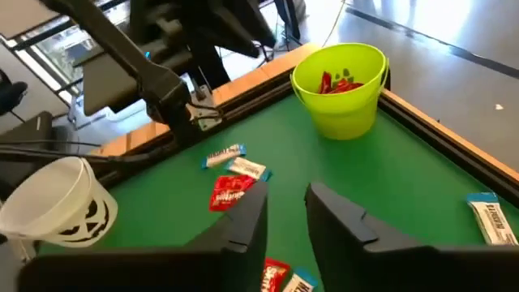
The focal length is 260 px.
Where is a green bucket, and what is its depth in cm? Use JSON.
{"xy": [343, 112], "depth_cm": 40.6}
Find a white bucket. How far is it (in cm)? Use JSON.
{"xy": [58, 211], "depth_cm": 41.1}
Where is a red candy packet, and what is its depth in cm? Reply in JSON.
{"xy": [233, 185], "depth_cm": 46.7}
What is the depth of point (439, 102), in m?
1.582
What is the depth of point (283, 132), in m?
0.533
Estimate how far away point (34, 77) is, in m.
2.577
